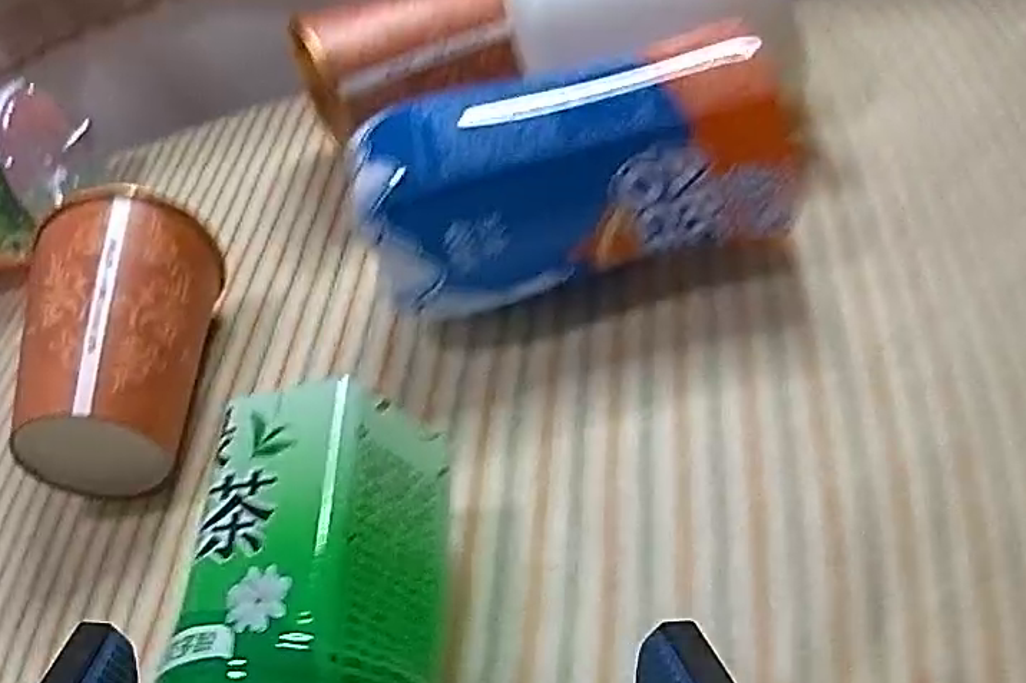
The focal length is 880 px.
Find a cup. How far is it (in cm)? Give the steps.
Position in the image: (129, 277)
Edges: (87, 493), (143, 188)
Size in pixels = √((143 - 87)² + (493 - 188)²) = 310 px
Actual size ≈ 10.4 cm
Distance = focal length · actual size / size in pixels = 880 · 10.4 / 310 = 29.5 cm
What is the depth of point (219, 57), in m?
0.47
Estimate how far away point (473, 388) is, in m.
0.26
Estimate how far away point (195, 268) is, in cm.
29.3
